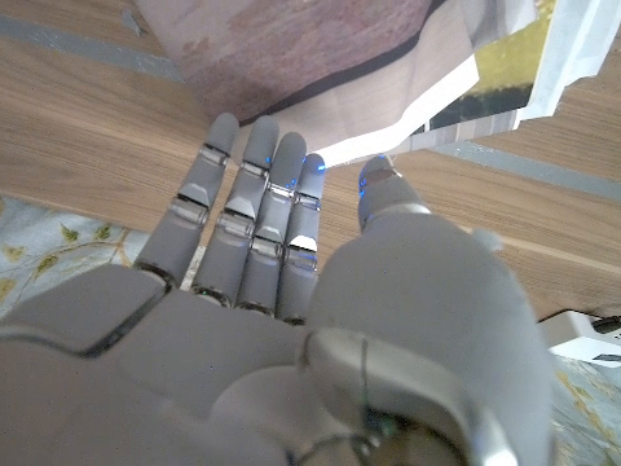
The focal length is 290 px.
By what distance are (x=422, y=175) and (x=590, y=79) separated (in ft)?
0.470

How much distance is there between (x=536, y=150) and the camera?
322mm

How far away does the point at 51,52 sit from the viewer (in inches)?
10.53

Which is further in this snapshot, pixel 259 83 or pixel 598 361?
pixel 598 361

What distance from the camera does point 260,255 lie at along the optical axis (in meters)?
0.114

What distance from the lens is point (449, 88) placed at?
8.70 inches

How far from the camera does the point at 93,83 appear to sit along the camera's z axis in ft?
0.943

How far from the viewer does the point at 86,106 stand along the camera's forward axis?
0.307 m

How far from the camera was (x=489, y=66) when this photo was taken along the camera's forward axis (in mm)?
249

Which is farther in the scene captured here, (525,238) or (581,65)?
(525,238)

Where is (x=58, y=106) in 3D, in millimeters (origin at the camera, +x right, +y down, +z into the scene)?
(-291, -135, 308)

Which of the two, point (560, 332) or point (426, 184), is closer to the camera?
point (426, 184)

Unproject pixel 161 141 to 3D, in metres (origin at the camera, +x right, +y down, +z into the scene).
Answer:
(-0.182, -0.102, 0.334)

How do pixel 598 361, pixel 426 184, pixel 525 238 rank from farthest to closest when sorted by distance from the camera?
pixel 598 361 > pixel 525 238 > pixel 426 184

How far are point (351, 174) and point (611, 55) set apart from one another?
8.69 inches

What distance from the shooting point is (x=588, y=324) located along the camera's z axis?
514 millimetres

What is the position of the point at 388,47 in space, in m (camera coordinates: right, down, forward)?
(0.050, -0.113, 0.201)

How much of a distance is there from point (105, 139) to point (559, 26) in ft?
1.466

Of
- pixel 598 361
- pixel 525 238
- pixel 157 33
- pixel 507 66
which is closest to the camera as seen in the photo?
pixel 157 33

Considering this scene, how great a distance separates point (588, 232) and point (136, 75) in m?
0.552

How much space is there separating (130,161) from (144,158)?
0.023 metres

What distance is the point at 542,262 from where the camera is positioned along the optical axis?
0.444m

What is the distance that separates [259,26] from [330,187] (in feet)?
0.626
